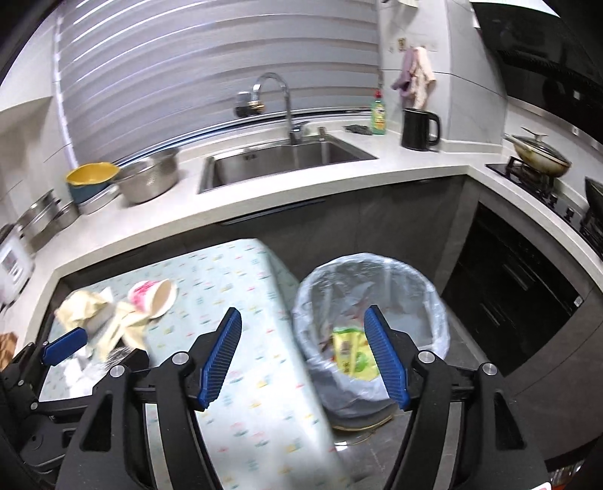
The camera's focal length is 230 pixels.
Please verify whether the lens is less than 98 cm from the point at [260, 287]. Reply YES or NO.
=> YES
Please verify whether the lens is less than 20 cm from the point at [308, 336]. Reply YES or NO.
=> NO
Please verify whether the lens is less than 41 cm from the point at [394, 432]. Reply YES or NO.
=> NO
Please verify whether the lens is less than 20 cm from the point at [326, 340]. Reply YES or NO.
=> NO
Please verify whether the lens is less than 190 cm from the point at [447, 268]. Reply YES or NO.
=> YES
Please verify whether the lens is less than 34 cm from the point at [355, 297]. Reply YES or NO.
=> NO
